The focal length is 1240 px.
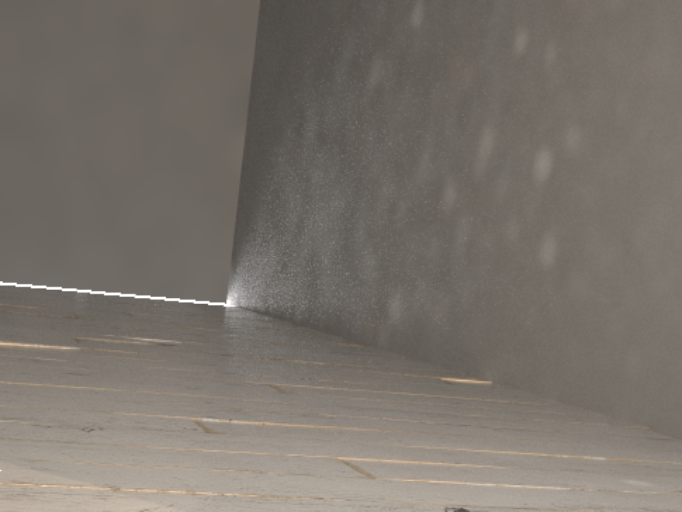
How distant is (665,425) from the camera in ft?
9.47

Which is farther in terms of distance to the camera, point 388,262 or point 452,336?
point 388,262

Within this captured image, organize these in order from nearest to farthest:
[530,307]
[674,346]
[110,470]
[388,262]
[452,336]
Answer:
[110,470], [674,346], [530,307], [452,336], [388,262]

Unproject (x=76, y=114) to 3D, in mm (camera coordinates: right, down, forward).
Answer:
(-1333, -713, 6197)

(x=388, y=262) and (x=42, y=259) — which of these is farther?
(x=42, y=259)

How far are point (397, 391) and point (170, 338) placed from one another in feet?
3.52

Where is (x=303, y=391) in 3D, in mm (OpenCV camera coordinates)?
(-88, 311, 2867)

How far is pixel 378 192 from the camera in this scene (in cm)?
466

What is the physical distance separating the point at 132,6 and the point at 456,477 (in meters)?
4.79

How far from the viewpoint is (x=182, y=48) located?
6.37 metres

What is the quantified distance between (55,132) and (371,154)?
2104 mm

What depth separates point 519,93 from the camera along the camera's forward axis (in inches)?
146

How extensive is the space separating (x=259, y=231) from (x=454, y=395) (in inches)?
119

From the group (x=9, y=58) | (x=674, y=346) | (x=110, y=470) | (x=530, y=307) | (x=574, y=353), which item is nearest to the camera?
(x=110, y=470)

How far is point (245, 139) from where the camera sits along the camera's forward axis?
6.47 metres

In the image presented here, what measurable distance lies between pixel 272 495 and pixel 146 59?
495cm

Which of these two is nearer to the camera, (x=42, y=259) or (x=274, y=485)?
(x=274, y=485)

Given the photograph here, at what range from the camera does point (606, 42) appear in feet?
10.7

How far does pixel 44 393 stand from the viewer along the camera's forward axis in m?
2.35

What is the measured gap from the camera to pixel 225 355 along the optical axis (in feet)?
11.7

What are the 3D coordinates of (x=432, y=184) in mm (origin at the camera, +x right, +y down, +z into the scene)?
(307, -241, 4212)

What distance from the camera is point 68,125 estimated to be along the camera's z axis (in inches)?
244

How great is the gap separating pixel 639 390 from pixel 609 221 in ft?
1.47
